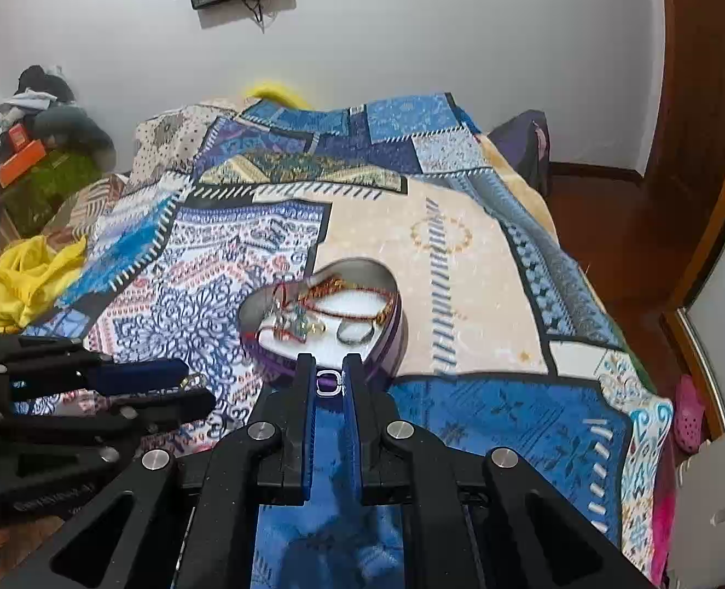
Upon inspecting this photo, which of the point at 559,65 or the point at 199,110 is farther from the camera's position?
the point at 559,65

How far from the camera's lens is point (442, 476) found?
65mm

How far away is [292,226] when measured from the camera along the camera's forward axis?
30.6 centimetres

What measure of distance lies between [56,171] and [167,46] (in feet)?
2.571

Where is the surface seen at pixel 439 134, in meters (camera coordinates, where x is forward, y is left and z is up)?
(0.599, -0.157, 0.310)

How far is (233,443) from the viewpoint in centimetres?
6.9

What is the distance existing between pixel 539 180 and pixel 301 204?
48.69 inches

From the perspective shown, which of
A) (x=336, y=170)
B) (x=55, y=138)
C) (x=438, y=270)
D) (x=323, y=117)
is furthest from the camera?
(x=55, y=138)

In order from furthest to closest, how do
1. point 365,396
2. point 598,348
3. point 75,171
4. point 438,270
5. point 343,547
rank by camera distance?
point 75,171 > point 438,270 > point 598,348 > point 343,547 > point 365,396

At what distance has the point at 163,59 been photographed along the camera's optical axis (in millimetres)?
1022

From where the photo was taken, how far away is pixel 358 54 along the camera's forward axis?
111.1cm

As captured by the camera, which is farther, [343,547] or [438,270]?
[438,270]

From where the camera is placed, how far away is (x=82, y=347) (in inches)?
5.37

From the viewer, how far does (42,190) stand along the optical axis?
3.061ft

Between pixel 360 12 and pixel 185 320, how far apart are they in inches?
52.91

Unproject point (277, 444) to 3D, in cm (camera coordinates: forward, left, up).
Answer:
(7.3, 1.9, -3.6)

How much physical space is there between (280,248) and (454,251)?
0.150m

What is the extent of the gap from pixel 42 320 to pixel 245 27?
1.356 meters

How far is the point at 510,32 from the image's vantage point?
3.267 ft

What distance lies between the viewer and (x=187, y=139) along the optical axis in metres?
0.520

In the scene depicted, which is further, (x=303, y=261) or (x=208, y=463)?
(x=303, y=261)

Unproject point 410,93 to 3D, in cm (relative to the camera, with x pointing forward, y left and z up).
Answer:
(123.6, -22.5, 83.6)

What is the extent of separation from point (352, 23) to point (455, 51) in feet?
1.423
